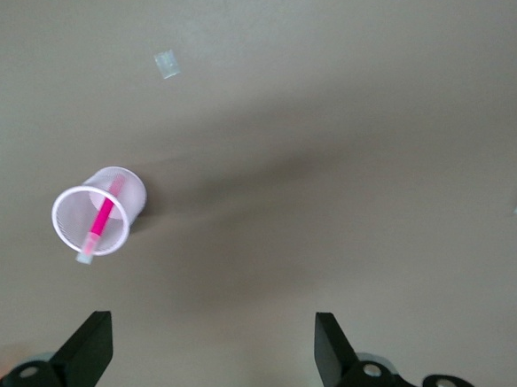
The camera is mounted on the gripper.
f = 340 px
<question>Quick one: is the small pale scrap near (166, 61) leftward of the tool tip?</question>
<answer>Yes</answer>
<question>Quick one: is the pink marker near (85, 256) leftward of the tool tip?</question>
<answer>Yes</answer>
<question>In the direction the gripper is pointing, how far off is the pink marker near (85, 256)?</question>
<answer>9.7 inches forward.</answer>
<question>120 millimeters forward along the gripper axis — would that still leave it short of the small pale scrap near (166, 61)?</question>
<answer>Yes</answer>
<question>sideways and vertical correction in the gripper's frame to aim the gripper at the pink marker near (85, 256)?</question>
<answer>6.8 inches left and 1.6 inches down.</answer>
